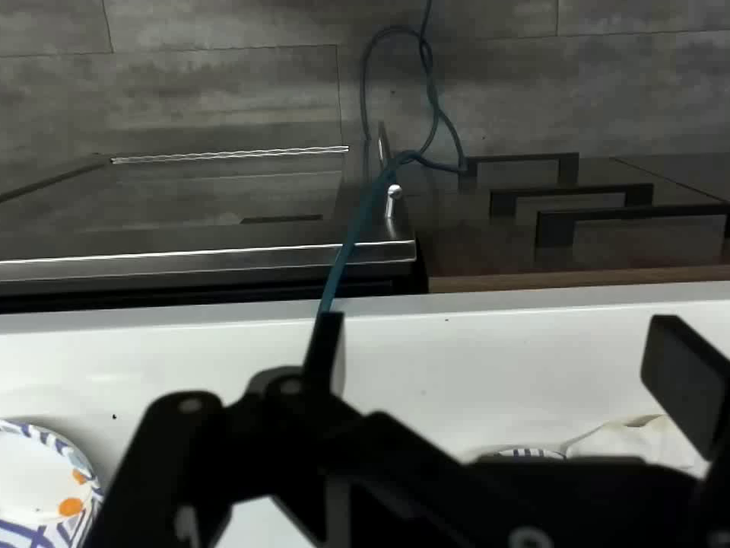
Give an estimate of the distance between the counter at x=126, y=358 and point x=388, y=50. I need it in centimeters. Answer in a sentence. It's about 93.0 centimetres.
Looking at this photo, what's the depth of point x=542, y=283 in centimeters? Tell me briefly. Maybe 45.5 centimetres.
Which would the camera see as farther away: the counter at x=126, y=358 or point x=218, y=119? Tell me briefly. Looks like point x=218, y=119.
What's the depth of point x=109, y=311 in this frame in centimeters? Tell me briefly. Roughly 45.4 centimetres.
